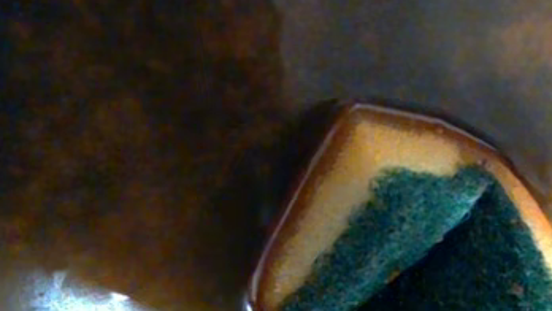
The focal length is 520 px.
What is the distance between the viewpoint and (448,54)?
8.0cm

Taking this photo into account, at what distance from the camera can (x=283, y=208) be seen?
86mm

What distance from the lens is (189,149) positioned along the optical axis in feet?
0.250

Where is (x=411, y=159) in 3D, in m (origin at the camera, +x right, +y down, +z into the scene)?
(0.021, 0.001, 0.080)

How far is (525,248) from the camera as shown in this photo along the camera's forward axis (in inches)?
3.16

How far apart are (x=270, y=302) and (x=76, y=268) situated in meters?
0.031

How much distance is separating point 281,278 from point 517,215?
4.0cm

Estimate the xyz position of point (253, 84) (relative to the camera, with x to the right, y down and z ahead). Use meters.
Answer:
(-0.003, -0.010, 0.074)

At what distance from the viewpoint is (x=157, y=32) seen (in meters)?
0.067

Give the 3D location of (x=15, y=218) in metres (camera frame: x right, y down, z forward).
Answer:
(-0.037, 0.009, 0.074)

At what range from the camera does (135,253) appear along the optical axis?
0.082 m

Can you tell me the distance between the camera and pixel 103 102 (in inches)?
2.75

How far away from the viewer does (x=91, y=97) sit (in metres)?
0.069

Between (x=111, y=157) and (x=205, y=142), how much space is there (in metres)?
0.013

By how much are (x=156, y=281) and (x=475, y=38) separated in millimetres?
65

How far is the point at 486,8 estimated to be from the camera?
78 millimetres
